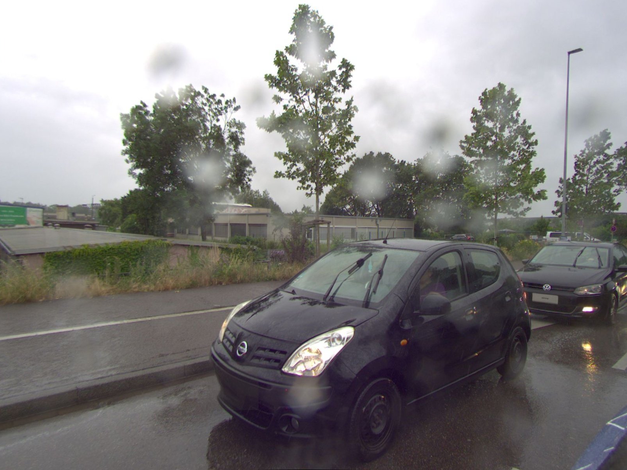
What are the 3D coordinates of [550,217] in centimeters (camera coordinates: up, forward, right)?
(285, 6853, 4133)

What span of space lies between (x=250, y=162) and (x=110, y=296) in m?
32.3

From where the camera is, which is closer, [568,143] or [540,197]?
[540,197]

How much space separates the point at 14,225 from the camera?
45374 millimetres

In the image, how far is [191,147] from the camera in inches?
1306

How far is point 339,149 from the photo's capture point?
496 inches

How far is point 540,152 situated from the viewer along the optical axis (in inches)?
774

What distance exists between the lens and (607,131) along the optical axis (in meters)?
26.3

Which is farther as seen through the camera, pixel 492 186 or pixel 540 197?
pixel 492 186

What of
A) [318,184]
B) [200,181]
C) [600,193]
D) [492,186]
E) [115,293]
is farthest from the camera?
[200,181]

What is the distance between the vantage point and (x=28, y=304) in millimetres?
6313

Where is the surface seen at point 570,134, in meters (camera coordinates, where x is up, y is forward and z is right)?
(5.89, 23.91, 15.68)

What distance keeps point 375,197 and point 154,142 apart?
165 ft

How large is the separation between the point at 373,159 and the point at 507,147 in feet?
180

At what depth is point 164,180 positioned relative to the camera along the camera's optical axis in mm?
32307

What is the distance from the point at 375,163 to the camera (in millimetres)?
73128

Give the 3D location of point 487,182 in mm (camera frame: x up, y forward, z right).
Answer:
(2493, 19213, 8541)

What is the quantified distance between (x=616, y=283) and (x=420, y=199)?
57978mm

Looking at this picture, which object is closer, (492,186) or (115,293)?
(115,293)

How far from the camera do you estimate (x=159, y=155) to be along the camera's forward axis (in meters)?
32.2

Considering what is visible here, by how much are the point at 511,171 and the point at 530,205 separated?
78.0 inches

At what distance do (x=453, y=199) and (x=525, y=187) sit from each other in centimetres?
5833

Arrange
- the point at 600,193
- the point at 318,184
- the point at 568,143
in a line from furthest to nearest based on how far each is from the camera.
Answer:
the point at 600,193, the point at 568,143, the point at 318,184
